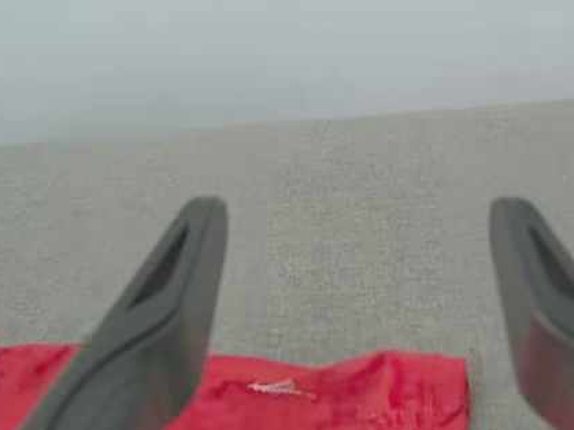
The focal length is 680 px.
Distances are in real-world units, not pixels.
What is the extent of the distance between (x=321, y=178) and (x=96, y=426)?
0.345m

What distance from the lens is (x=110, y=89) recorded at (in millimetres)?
685

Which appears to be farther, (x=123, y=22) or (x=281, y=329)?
(x=123, y=22)

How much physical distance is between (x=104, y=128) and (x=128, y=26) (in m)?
0.119

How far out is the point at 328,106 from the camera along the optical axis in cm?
65.5

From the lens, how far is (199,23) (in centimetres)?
62.6

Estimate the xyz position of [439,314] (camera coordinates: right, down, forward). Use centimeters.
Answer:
(6.9, 4.5, 30.0)

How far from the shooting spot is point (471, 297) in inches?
11.94

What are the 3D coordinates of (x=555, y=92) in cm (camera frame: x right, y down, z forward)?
(25.2, -11.5, 60.5)

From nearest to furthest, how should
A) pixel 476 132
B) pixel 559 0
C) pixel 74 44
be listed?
pixel 476 132 < pixel 559 0 < pixel 74 44

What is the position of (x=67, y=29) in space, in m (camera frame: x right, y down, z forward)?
(-0.208, -0.178, 0.653)

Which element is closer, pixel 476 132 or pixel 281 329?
pixel 281 329

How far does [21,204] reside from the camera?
45.4cm

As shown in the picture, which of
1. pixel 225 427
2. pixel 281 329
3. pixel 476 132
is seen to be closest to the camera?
pixel 225 427

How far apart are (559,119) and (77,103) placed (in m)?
0.482

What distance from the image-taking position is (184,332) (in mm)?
86

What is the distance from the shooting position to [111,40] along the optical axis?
653 mm

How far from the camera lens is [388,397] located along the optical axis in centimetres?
26.3

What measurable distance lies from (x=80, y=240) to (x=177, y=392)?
332 mm

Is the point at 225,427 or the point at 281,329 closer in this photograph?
the point at 225,427

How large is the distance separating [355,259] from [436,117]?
168 mm

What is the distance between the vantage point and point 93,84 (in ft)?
2.246

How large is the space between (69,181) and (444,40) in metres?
0.343
